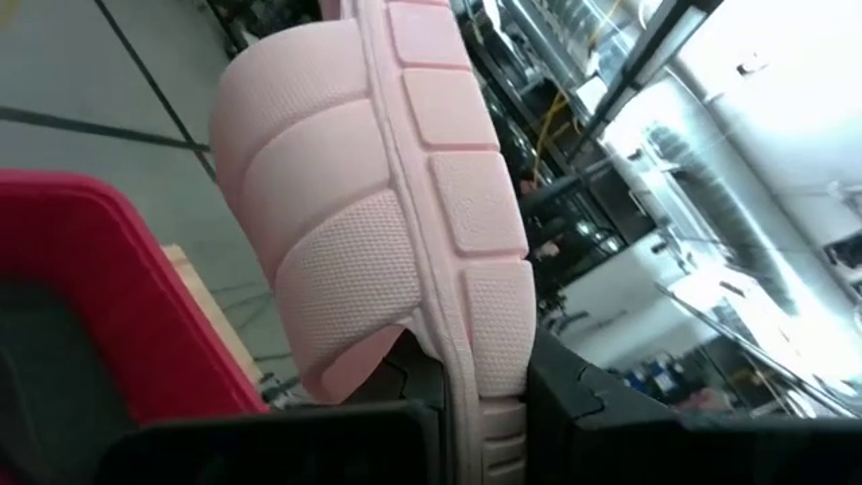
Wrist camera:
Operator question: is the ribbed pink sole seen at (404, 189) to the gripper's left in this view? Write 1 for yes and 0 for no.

1

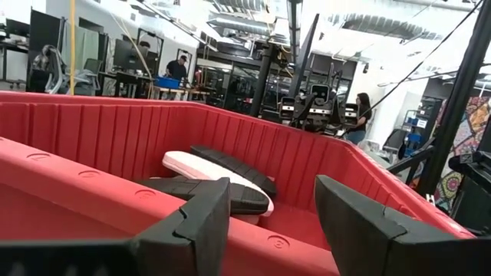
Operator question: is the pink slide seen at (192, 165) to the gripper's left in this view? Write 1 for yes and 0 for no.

1

